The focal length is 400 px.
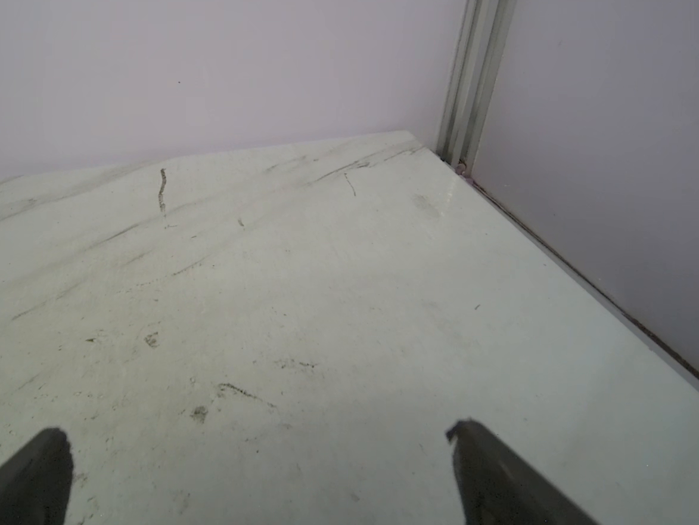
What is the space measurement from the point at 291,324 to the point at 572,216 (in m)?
0.265

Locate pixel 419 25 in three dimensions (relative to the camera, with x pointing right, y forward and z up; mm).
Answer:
(66, 404, 221)

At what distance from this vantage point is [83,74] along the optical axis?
0.995ft

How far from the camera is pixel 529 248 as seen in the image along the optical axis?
1.082 feet

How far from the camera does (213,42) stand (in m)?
0.334

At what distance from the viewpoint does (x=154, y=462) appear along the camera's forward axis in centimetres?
18.1

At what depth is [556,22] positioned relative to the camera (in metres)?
0.360

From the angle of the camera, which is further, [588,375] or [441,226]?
[441,226]

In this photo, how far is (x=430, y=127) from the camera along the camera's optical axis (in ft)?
1.569

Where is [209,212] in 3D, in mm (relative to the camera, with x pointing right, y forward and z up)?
(-119, 320, 40)

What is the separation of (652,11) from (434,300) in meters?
0.228

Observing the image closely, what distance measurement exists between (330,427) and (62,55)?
1.144ft

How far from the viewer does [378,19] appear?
384mm

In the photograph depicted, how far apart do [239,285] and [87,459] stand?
126mm

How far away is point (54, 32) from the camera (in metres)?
0.277

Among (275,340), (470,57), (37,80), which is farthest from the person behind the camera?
(470,57)

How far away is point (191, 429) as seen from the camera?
19.5 cm

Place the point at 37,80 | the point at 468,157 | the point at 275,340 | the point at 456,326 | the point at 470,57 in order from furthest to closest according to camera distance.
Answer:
the point at 468,157
the point at 470,57
the point at 37,80
the point at 456,326
the point at 275,340

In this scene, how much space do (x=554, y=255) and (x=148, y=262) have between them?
356 millimetres

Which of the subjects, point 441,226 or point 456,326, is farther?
point 441,226

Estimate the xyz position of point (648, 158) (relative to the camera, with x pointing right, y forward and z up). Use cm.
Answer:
(19.7, 32.3, 7.0)

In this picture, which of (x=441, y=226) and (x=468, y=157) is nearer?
(x=441, y=226)

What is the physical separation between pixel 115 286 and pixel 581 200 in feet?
1.209
